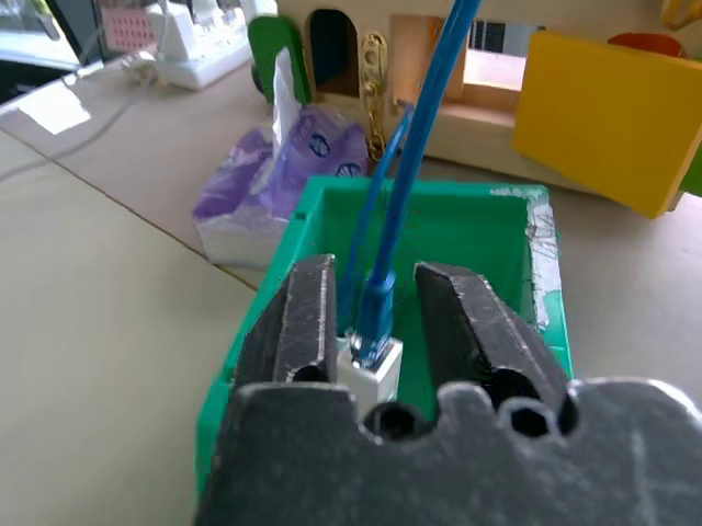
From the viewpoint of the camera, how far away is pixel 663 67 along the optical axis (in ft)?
0.692

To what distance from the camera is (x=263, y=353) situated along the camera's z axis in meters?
0.070

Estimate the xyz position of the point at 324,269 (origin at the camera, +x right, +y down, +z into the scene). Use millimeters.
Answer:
(-4, 1, 93)

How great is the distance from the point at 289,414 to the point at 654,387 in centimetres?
5.3

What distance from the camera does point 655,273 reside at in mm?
263

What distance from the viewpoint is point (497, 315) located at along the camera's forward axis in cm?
7.6

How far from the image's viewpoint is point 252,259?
0.287 metres

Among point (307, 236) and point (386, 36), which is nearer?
point (307, 236)

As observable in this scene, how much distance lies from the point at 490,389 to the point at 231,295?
0.805 feet

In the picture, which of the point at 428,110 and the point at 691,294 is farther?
the point at 691,294

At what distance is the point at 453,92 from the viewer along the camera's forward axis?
35.8cm

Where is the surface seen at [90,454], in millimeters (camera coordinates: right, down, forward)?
(-131, 99, 221)

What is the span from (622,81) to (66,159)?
1.660ft

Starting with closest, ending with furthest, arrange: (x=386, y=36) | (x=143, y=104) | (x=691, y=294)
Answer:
(x=691, y=294), (x=386, y=36), (x=143, y=104)

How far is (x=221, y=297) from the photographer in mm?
291

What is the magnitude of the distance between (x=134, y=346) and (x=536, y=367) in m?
0.261

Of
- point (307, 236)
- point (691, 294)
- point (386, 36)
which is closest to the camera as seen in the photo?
point (307, 236)

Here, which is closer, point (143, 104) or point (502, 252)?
point (502, 252)

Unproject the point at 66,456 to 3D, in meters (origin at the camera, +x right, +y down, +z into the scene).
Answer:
(-0.144, 0.100, 0.222)

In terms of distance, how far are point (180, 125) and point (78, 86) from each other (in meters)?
0.247

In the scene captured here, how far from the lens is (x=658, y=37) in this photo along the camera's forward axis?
222 mm

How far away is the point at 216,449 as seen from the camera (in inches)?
2.17

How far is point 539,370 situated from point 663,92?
0.734ft
